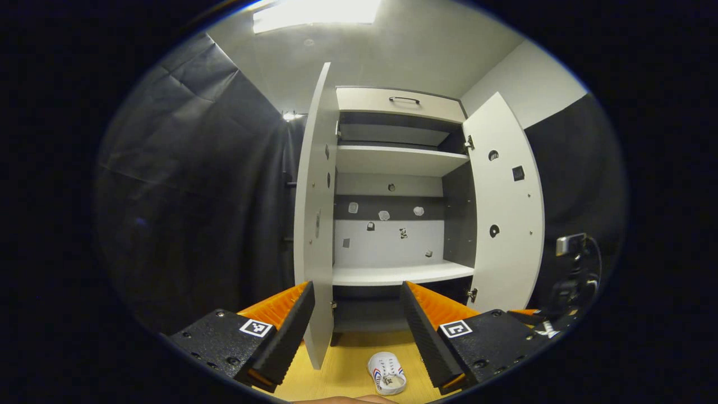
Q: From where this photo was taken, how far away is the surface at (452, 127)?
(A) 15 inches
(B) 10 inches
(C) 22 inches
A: (C) 22 inches
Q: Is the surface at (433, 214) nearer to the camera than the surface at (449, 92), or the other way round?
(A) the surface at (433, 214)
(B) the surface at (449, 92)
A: (A) the surface at (433, 214)
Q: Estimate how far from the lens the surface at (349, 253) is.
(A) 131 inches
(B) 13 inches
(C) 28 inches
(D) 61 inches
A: (C) 28 inches
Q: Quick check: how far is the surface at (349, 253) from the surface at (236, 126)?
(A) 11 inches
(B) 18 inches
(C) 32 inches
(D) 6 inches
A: (C) 32 inches
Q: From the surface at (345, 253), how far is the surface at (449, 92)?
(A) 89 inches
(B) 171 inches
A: (A) 89 inches
